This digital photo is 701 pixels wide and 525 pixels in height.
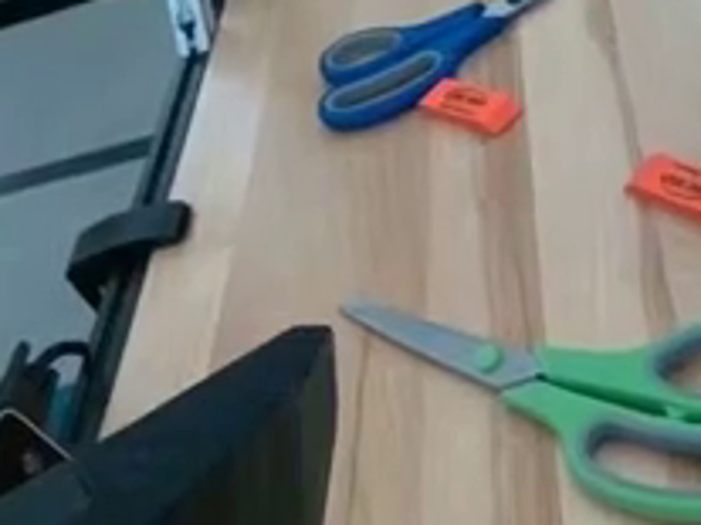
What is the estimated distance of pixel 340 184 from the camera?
50.6 centimetres

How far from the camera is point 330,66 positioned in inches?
21.95

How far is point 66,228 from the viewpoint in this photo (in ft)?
7.196

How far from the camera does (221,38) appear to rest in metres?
0.646

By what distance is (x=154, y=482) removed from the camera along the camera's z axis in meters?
0.075

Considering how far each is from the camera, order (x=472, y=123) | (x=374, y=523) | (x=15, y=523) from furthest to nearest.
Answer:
(x=472, y=123), (x=374, y=523), (x=15, y=523)

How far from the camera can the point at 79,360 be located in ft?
1.611

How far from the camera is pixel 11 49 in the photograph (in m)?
2.872

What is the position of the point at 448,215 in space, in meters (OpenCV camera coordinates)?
(0.043, -0.020, 0.461)

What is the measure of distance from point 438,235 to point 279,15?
240 mm

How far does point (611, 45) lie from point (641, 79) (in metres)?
0.032

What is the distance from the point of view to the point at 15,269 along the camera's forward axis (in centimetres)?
216.4

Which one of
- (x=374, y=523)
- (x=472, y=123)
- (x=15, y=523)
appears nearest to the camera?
(x=15, y=523)

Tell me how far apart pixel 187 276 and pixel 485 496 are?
196 millimetres

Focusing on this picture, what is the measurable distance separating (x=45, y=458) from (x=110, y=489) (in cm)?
36.1

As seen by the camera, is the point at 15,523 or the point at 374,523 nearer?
the point at 15,523

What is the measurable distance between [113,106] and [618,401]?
2236 millimetres

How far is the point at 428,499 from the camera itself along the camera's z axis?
36.7 cm

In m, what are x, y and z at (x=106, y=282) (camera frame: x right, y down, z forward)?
(-0.109, 0.008, 0.528)

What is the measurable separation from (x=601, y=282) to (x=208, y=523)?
0.339 meters

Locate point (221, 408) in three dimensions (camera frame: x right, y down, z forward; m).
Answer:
(-0.009, 0.011, 0.087)
